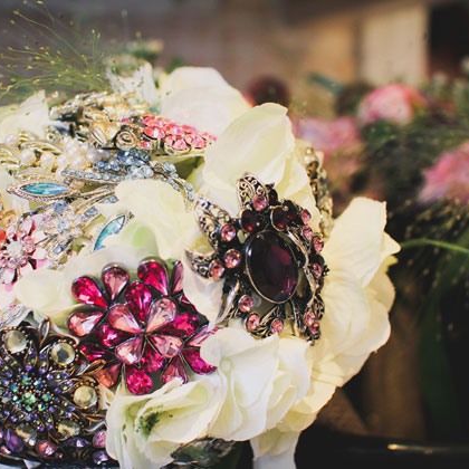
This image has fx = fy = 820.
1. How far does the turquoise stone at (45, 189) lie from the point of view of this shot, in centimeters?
Approx. 28.0cm.
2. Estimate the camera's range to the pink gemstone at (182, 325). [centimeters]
Approx. 26.6cm.
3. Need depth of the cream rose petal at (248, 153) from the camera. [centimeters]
Approx. 27.5cm.
